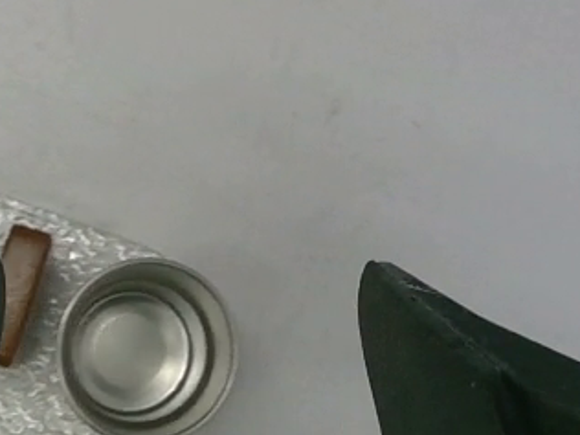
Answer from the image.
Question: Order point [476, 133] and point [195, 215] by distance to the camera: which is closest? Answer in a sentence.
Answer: Of point [476, 133] and point [195, 215], the one in front from the camera's view is point [195, 215].

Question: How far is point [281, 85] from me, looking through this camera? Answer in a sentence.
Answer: Point [281, 85] appears at a camera distance of 441 millimetres.

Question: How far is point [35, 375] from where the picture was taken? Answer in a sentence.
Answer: From the viewpoint of this photo, point [35, 375] is 363 millimetres away.

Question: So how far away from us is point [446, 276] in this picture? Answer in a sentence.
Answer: The camera sees point [446, 276] at a depth of 448 millimetres.

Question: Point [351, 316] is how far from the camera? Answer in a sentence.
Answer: As far as I can tell, point [351, 316] is 424 millimetres from the camera.

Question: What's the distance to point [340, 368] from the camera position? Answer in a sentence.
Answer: The camera sees point [340, 368] at a depth of 416 millimetres.

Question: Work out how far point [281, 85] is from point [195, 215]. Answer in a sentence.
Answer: The distance from point [281, 85] to point [195, 215] is 99 millimetres.

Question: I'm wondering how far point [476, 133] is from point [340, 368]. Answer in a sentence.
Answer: Point [340, 368] and point [476, 133] sit about 174 millimetres from each other.

